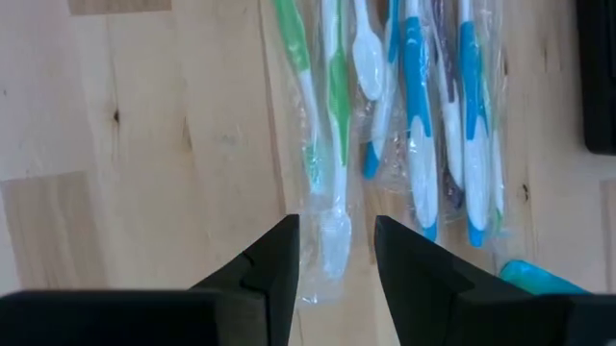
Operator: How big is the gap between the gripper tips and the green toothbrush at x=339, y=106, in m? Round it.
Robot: 0.07m
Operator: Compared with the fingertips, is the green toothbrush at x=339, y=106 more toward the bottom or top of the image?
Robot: top
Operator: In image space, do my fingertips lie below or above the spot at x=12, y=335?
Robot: above
